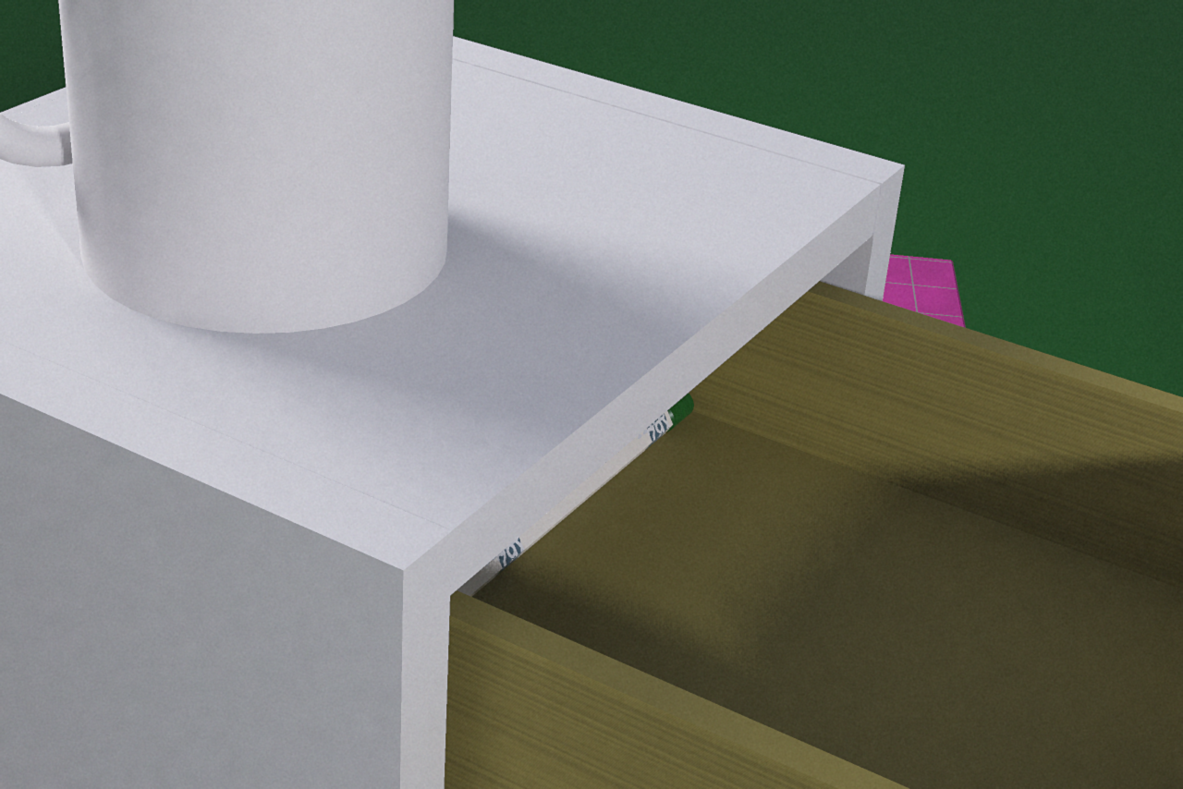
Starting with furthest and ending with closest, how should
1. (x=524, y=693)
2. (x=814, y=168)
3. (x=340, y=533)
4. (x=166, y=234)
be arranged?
(x=814, y=168), (x=166, y=234), (x=524, y=693), (x=340, y=533)

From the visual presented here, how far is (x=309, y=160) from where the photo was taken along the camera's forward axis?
0.41 meters

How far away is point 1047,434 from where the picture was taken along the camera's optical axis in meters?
0.50

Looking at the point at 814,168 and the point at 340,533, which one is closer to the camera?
the point at 340,533

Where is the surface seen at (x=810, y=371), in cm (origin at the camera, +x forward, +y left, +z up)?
(53.6, -6.3, 0.7)

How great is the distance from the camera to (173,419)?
38.9cm

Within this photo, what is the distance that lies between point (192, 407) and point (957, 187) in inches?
127.97

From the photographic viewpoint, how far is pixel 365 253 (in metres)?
0.42

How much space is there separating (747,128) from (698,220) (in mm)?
66

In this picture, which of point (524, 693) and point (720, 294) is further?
point (720, 294)

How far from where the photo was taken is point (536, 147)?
0.53 m

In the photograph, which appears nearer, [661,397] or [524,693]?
[524,693]

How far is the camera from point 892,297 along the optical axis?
141.9cm

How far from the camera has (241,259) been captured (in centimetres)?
41.4

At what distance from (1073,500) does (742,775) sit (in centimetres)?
18.4

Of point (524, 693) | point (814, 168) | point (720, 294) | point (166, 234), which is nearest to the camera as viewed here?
point (524, 693)

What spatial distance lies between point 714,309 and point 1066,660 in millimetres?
129

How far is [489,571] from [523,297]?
0.249 ft

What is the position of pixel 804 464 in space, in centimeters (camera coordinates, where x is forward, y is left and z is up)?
(54.3, -6.3, -2.0)

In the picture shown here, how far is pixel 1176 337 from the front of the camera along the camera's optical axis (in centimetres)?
305.6

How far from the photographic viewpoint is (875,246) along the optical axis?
0.53m

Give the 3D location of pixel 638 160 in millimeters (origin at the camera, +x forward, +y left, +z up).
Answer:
(522, -13, 66)

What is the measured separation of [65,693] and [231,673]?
0.06 m
